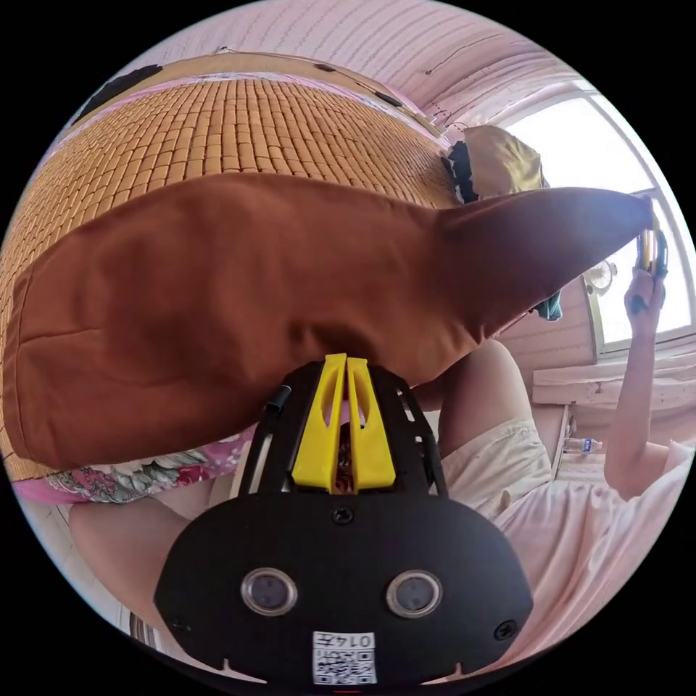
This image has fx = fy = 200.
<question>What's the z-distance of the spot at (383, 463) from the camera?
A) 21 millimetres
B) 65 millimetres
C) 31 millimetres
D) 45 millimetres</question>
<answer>B</answer>
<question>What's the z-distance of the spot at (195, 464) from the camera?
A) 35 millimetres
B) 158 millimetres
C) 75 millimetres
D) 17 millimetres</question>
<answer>B</answer>
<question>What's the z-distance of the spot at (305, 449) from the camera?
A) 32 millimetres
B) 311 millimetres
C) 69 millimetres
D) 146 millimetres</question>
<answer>C</answer>
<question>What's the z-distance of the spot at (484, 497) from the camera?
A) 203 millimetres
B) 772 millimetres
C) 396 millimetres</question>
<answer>A</answer>
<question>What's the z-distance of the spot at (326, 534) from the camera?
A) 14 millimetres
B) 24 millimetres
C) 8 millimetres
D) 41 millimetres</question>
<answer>D</answer>
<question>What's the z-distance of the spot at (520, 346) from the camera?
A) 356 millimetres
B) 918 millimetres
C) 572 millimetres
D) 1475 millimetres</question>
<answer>D</answer>
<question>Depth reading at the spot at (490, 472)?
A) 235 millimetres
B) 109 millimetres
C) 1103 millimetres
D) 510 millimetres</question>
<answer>A</answer>
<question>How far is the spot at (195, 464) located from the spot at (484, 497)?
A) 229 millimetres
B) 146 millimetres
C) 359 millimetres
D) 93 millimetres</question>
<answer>C</answer>
